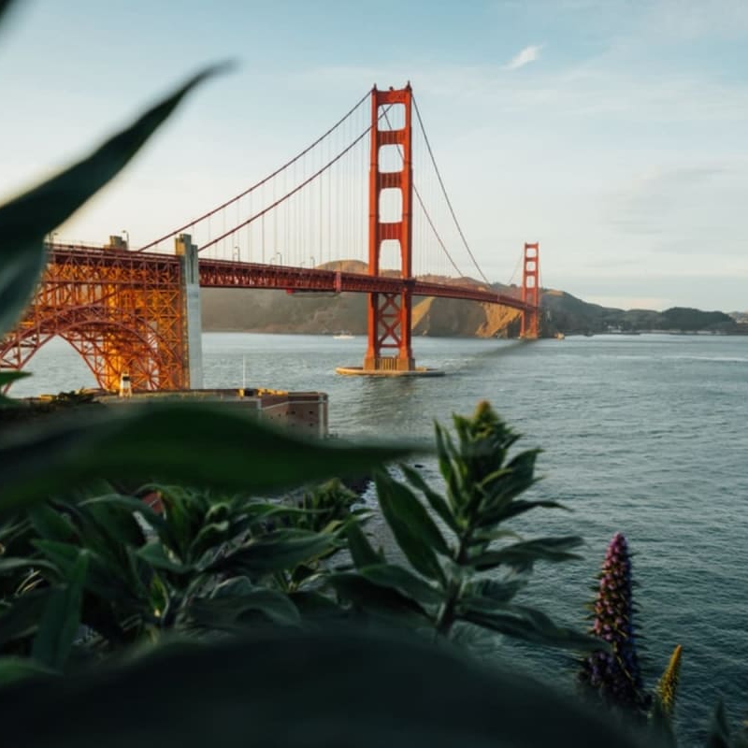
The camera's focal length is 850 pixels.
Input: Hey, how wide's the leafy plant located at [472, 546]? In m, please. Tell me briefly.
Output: Just about 0.35 meters.
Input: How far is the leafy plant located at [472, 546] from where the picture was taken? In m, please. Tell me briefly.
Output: About 1.34 meters.
